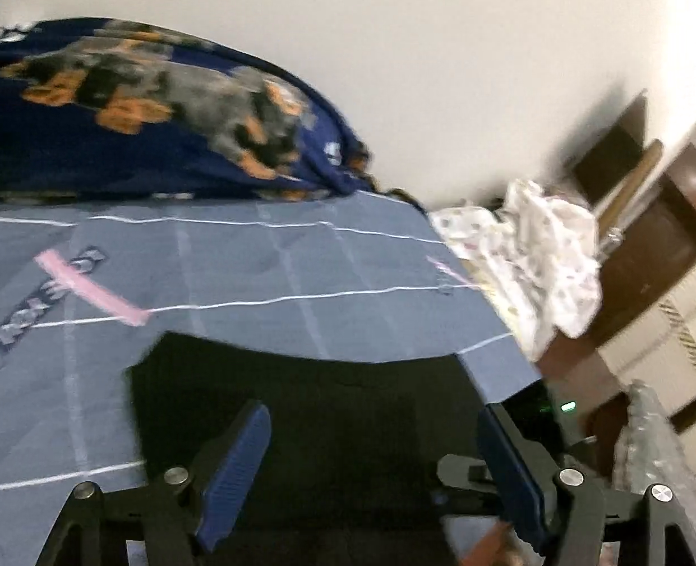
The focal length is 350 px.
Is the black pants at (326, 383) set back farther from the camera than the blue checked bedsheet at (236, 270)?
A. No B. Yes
A.
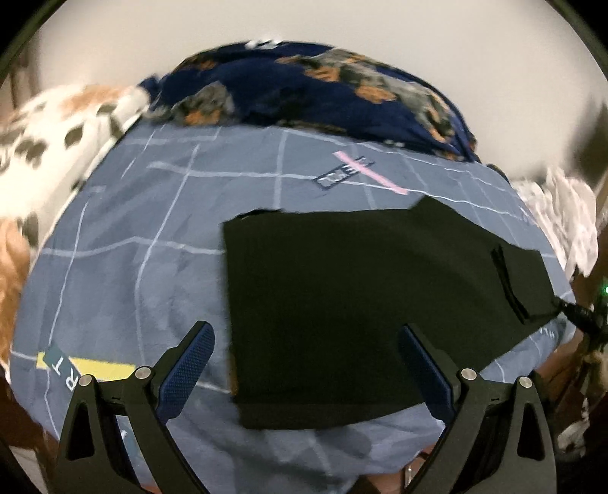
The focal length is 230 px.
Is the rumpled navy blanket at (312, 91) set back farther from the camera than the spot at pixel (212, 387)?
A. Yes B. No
A.
